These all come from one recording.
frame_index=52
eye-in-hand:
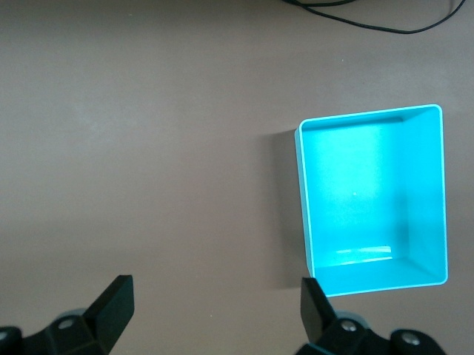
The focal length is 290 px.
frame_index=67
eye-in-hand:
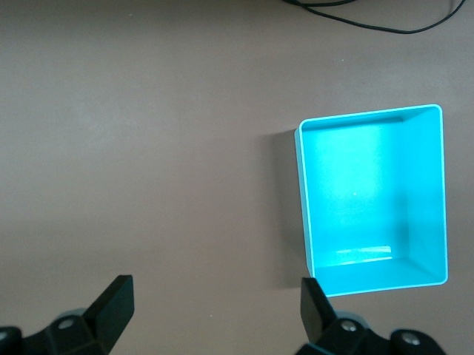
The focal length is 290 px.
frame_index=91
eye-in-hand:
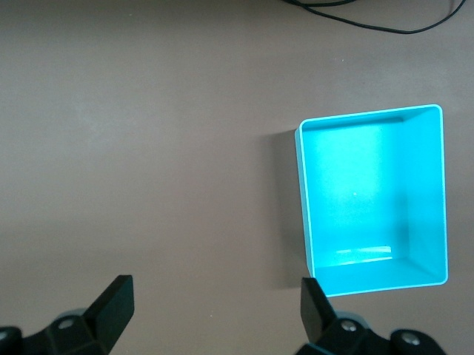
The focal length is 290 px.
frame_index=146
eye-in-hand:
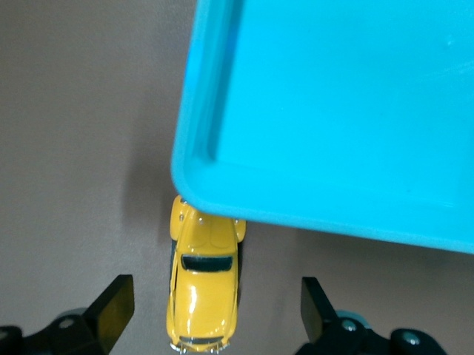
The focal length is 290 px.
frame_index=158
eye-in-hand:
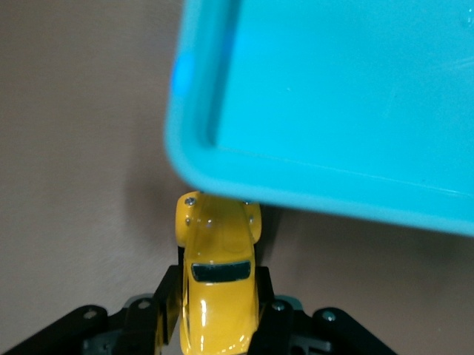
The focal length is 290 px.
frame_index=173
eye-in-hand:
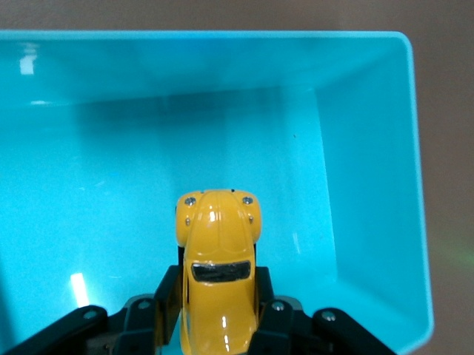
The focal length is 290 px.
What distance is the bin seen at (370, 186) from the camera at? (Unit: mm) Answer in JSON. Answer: {"result_mm": 278}
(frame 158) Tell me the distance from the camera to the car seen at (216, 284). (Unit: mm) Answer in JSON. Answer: {"result_mm": 139}
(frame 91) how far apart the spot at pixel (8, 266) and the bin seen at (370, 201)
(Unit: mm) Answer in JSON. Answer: {"result_mm": 801}
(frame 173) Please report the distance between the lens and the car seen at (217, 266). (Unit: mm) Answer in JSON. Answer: {"result_mm": 144}
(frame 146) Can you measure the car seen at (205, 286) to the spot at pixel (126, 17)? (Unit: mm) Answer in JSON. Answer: {"result_mm": 172}
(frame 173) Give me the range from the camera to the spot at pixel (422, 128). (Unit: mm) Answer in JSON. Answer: {"result_mm": 361}
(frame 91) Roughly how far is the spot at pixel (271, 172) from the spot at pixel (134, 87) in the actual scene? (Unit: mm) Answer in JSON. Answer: {"result_mm": 326}
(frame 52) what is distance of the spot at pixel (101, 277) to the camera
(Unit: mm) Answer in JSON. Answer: {"result_mm": 629}
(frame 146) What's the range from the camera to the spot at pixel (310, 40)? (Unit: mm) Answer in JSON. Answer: {"result_mm": 191}
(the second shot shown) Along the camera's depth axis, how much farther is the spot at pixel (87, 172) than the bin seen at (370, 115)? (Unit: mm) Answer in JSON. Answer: {"result_mm": 95}
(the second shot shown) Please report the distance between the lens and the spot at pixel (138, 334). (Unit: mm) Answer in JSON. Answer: {"result_mm": 645}
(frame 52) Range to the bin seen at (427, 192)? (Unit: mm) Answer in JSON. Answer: {"result_mm": 548}
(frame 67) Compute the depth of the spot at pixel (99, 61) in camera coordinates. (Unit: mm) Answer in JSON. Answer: {"result_mm": 570}
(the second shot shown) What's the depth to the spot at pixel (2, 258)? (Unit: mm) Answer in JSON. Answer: {"result_mm": 625}
